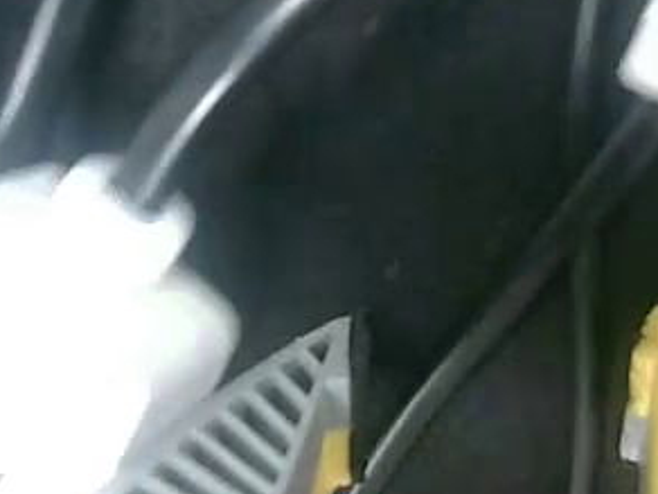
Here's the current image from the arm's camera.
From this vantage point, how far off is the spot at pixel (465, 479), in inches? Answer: approximately 5.4 in
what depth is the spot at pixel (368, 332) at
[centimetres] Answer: approximately 12.8 cm
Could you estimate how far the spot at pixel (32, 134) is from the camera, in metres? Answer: approximately 0.118 m
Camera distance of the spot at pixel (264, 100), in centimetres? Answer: approximately 11.7 cm
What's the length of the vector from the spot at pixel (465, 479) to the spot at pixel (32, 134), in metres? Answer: approximately 0.069 m
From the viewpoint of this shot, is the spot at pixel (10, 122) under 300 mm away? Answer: yes
